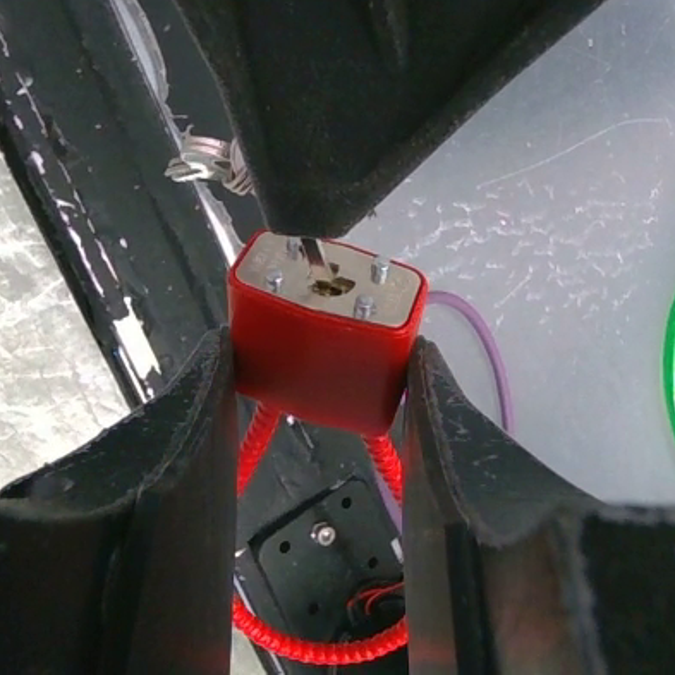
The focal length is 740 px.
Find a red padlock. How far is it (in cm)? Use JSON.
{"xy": [323, 332], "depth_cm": 12.4}
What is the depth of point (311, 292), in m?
0.125
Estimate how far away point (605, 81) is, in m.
0.507
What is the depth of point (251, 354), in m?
0.133
